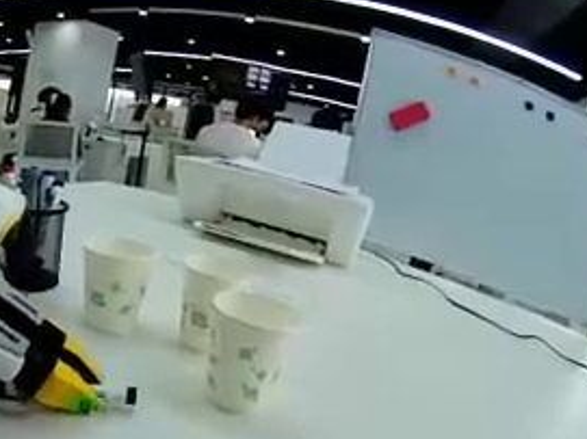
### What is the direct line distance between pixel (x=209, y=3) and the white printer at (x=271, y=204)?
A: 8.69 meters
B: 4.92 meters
B

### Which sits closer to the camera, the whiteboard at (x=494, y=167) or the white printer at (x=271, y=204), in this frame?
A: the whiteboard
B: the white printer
B

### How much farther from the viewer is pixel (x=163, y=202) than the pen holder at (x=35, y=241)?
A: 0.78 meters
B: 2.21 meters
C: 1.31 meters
A

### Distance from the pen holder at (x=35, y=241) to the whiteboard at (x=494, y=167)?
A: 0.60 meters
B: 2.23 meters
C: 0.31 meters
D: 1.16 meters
D

